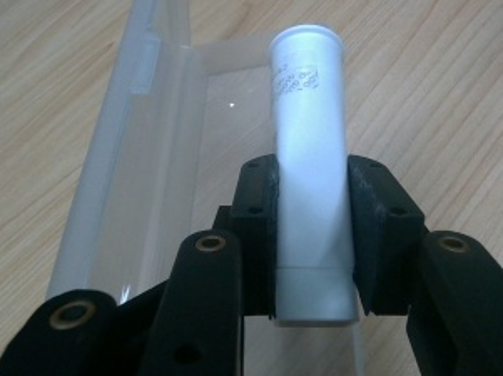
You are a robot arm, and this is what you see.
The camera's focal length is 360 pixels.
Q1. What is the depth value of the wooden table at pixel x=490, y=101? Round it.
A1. 16 cm

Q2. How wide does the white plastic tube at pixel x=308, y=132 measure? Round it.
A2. 2 cm

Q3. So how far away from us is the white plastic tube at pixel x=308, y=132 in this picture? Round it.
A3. 10 cm

